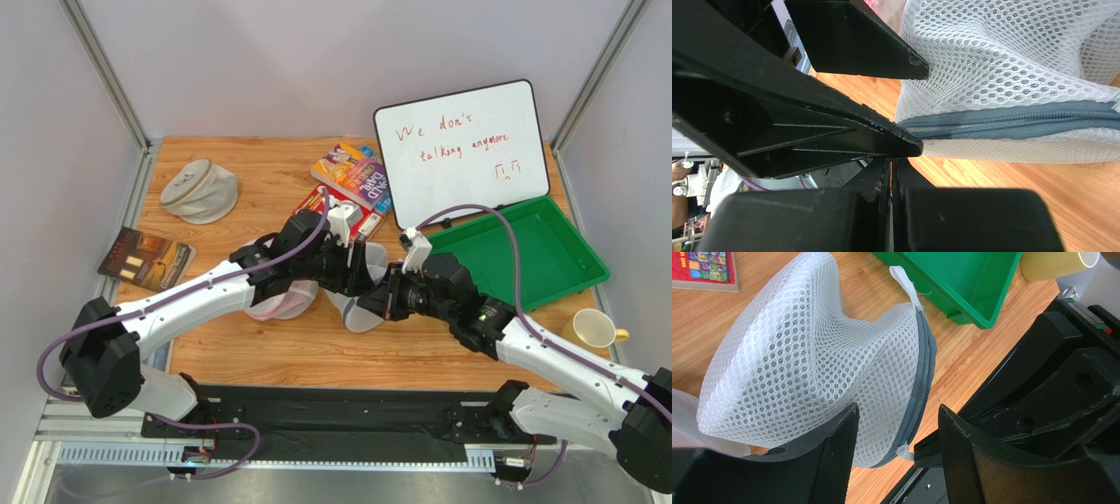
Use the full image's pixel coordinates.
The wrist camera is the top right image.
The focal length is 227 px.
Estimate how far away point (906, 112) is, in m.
0.136
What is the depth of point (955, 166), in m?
0.282
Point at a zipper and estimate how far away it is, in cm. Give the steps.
Pixel: (1013, 123)
Edges: (1007, 107), (1010, 138)
Span in pixels = sqrt((1010 - 1007)**2 + (138 - 107)**2) = 31 px
True span ~ 1.5 cm
Distance from the camera = focal length * true span / span in pixels = 227 * 1.5 / 31 = 11.0 cm
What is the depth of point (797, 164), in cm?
11.1
